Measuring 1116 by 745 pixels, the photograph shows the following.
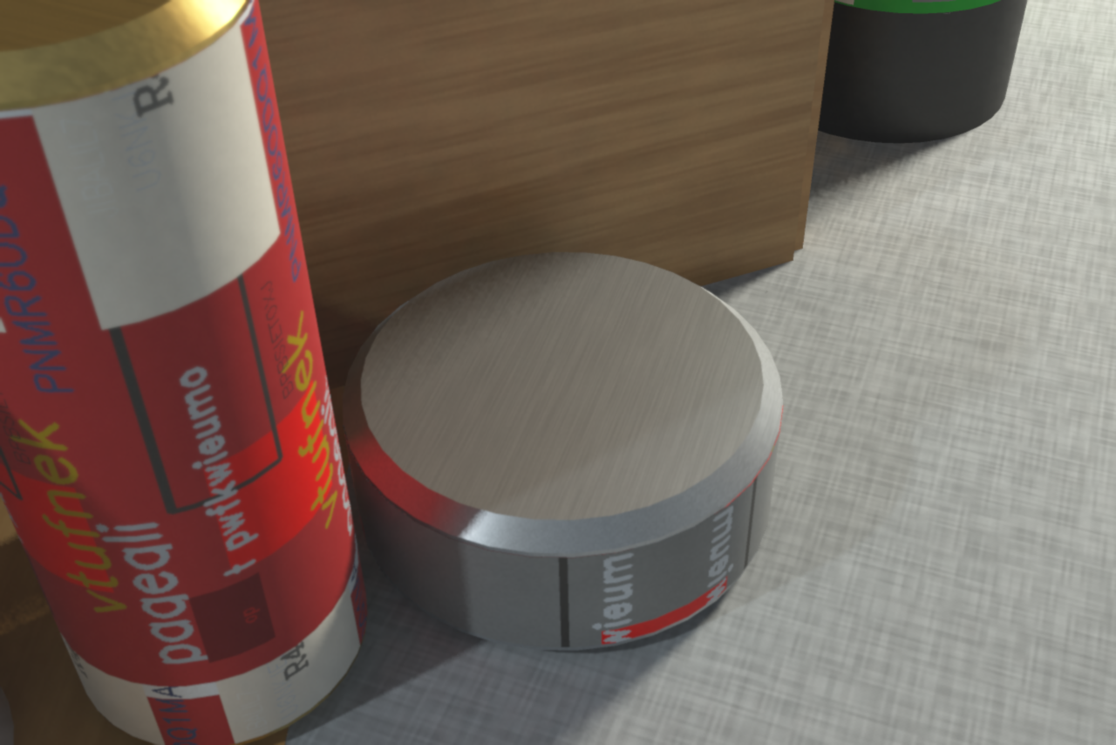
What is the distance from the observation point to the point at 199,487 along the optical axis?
0.19 m

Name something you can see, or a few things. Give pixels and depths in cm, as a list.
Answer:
- can (563, 448): 23.7 cm

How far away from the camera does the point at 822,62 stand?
305mm

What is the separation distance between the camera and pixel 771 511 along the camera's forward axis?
272mm

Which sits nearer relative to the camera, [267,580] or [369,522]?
[267,580]

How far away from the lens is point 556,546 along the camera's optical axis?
0.736ft

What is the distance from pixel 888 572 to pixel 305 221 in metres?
0.14

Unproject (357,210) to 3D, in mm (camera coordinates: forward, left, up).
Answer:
(276, 42, 34)

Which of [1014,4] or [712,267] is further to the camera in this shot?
[1014,4]

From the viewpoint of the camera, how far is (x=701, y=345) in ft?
0.85

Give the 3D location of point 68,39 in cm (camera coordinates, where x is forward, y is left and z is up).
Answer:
(14.7, 5.4, 3.7)

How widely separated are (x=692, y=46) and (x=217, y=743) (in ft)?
0.56

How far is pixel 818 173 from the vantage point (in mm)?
367

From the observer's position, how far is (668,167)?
30.2cm

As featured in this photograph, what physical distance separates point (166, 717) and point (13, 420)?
6.8 centimetres

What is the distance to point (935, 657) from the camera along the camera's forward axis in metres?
0.24

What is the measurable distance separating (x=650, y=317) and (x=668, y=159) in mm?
52

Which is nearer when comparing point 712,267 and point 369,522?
point 369,522
